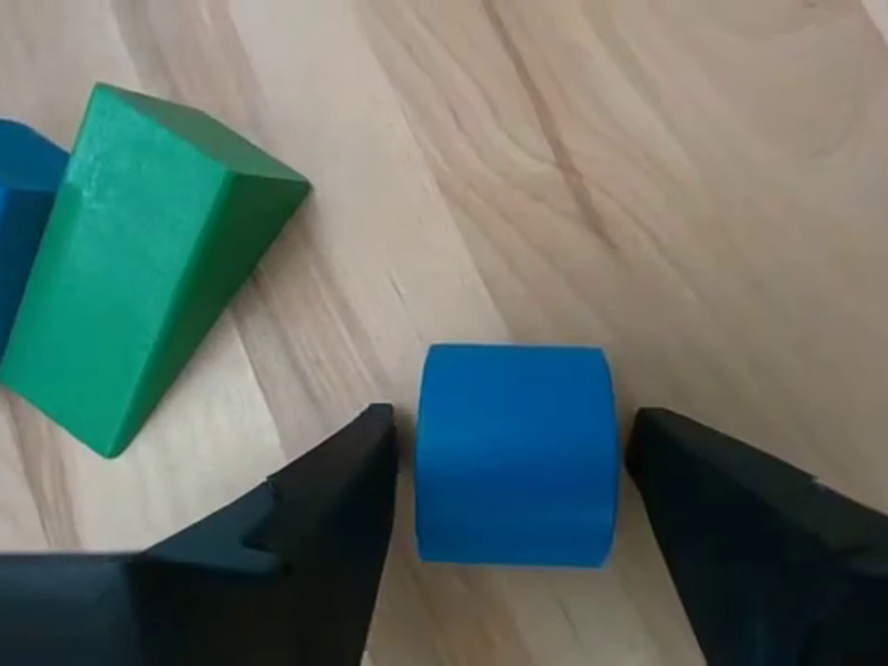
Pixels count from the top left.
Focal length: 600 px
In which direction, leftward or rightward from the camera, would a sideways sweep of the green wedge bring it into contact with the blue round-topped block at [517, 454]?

rightward

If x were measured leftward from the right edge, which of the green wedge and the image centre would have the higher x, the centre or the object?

the object

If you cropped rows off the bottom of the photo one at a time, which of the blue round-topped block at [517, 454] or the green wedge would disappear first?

the blue round-topped block

